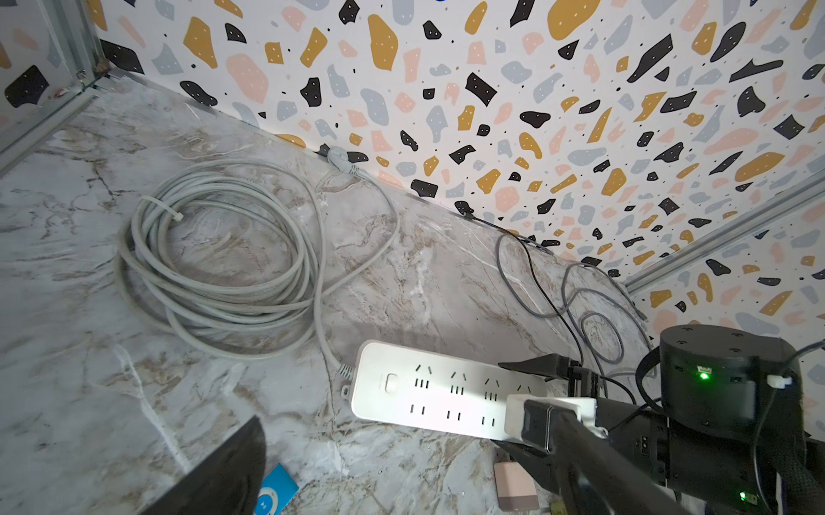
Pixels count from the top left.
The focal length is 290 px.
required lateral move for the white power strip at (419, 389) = Right.
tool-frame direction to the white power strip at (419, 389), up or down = Down.
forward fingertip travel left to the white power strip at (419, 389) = 14 centimeters.
